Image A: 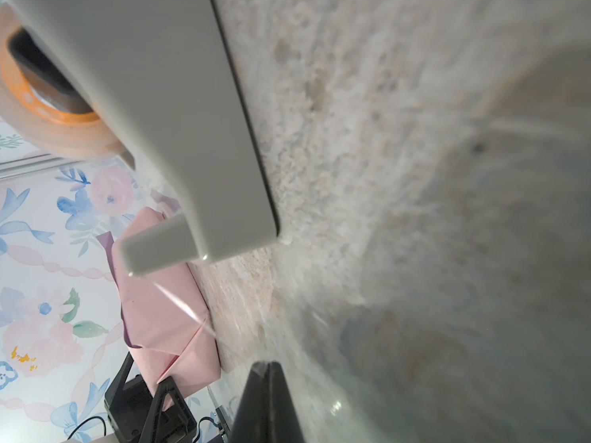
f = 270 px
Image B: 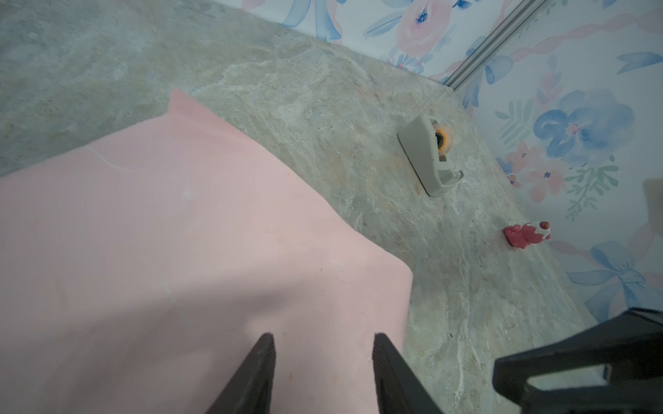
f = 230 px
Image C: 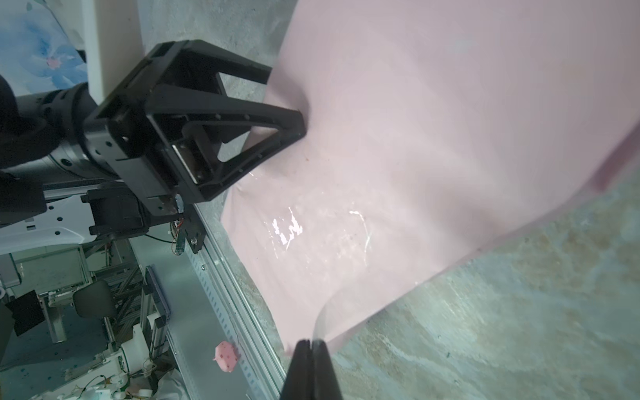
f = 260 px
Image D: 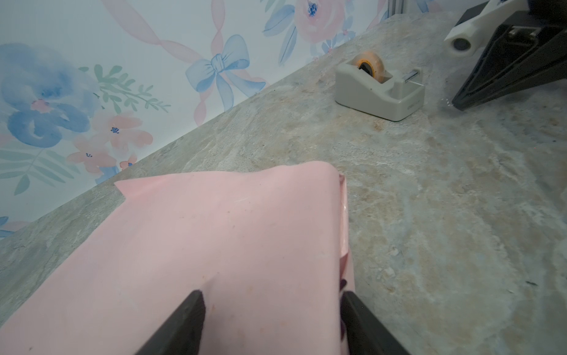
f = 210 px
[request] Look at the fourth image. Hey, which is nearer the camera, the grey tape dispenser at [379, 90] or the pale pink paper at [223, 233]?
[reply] the pale pink paper
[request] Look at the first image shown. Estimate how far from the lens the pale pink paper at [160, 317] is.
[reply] about 25.0 cm
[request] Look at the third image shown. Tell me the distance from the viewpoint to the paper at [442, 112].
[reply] about 9.3 cm
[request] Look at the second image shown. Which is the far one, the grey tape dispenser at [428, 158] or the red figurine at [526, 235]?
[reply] the red figurine
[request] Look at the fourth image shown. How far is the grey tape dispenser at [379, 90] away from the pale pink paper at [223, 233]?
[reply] about 26.3 cm
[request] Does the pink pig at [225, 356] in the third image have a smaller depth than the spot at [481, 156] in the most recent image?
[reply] no
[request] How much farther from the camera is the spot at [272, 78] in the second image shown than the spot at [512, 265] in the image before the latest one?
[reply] 14.2 cm
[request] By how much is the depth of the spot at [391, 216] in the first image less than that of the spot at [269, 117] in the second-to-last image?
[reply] 9.7 cm
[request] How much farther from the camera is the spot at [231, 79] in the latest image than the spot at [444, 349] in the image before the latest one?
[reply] 26.8 cm
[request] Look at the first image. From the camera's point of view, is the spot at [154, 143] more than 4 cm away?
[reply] yes
